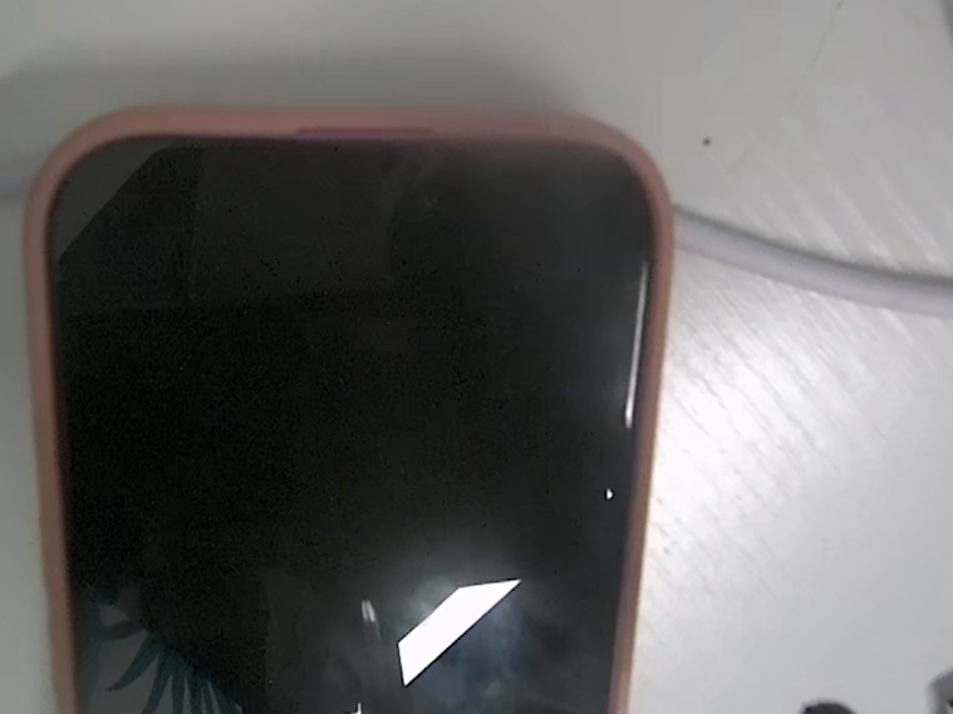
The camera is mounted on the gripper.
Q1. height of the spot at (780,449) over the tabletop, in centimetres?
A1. 0.0

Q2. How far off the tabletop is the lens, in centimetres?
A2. 10.6

